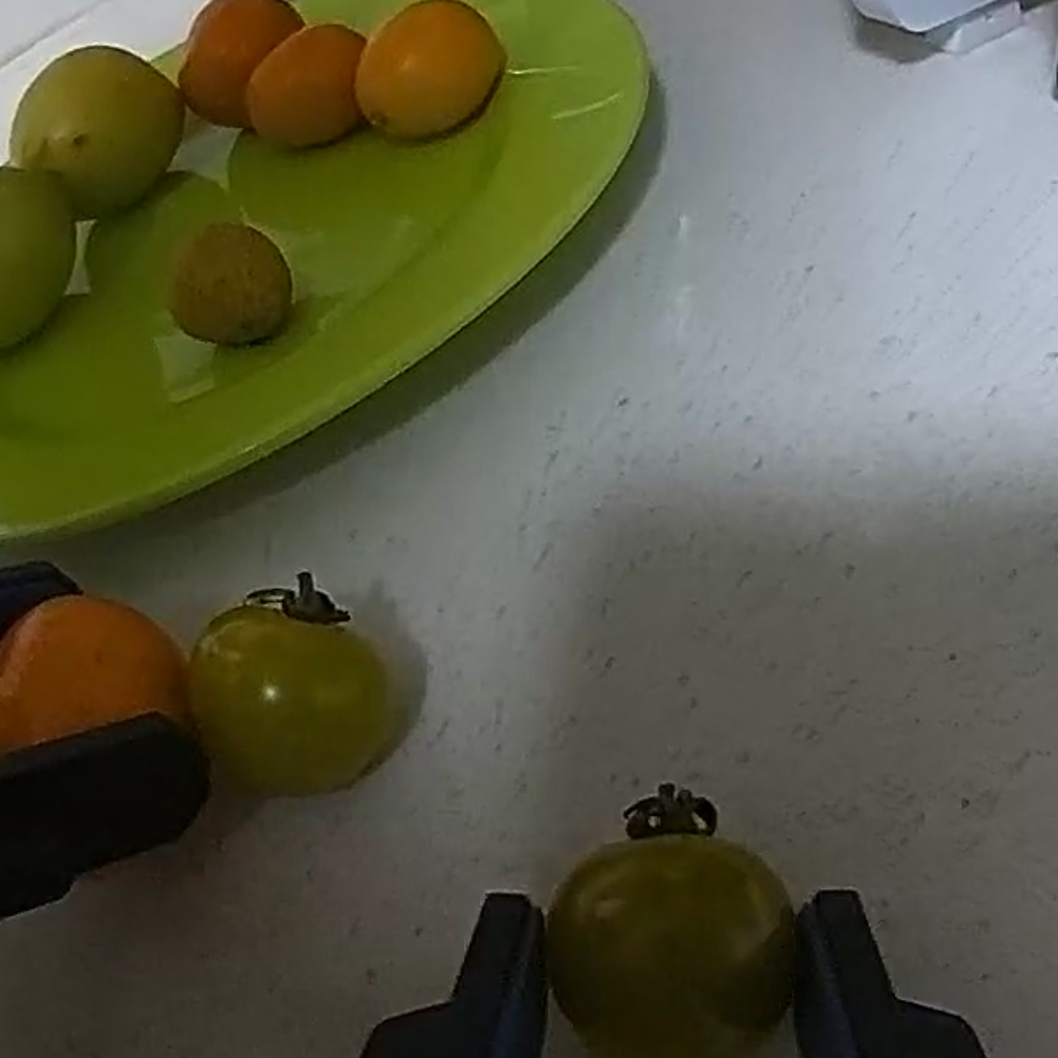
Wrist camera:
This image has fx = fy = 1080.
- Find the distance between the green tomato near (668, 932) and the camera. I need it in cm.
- Somewhere near 10.8 centimeters.
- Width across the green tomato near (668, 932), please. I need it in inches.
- 1.1 inches or so.
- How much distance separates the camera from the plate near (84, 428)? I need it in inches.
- Approximately 8.0 inches.
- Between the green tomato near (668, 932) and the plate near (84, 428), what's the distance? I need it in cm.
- Straight line: 17.4 centimeters.
